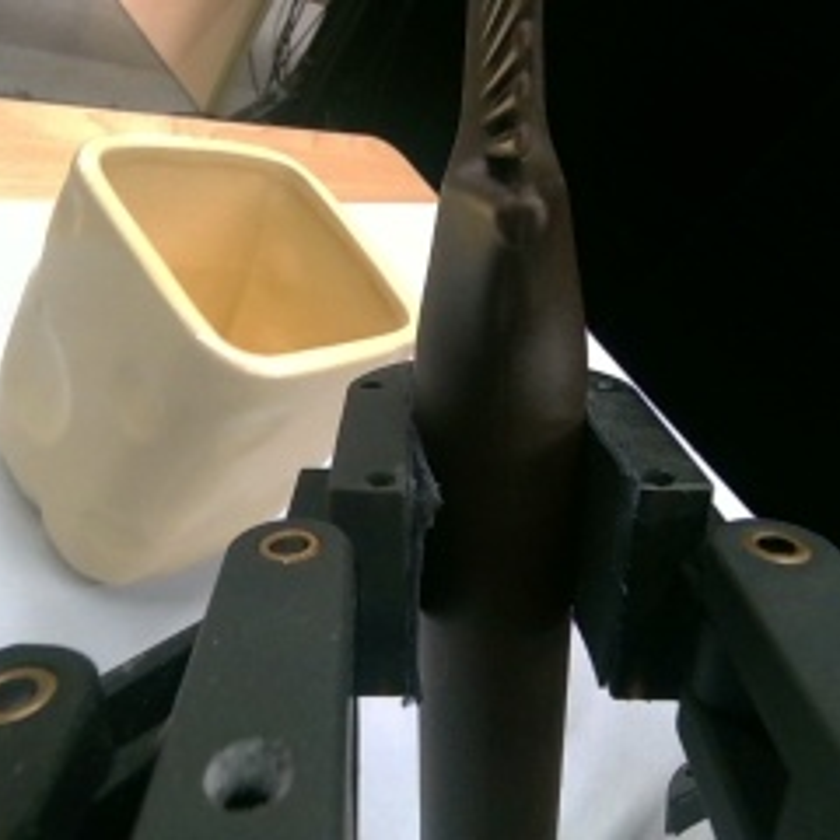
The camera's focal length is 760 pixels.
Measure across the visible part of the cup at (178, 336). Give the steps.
True size ≈ 13.1 cm
Opposite edges: (43, 513), (305, 172)
Apparent size = √((305 − 43)² + (513 − 172)²) = 430 px
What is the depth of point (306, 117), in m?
1.532
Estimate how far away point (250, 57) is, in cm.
183.2
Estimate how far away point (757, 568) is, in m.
0.069
